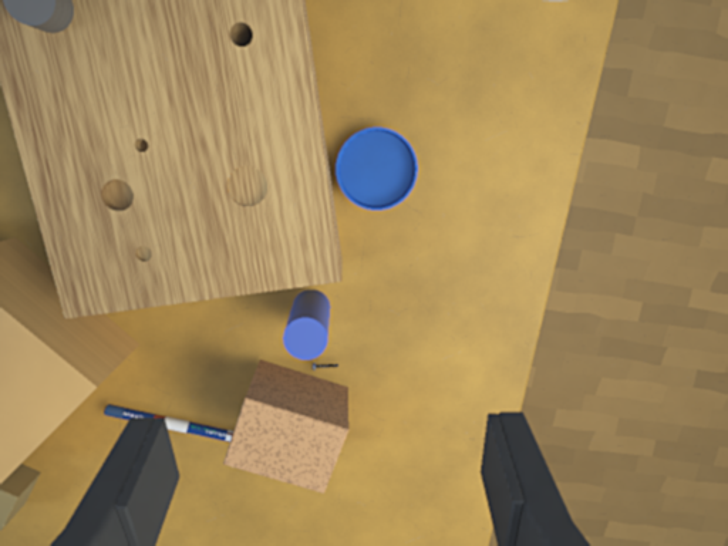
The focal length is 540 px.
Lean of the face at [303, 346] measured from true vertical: 90°
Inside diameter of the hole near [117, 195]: 1.8 centimeters
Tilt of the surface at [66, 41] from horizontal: 0°
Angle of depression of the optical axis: 76°
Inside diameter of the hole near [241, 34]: 1.2 centimeters
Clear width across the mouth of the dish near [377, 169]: 5.1 centimeters
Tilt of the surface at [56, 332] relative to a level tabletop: 90°
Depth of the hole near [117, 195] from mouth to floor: 0.9 centimeters
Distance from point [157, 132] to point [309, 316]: 13.3 centimeters
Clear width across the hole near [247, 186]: 2.3 centimeters
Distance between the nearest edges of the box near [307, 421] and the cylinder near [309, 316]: 3.6 centimeters
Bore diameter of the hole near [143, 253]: 0.9 centimeters
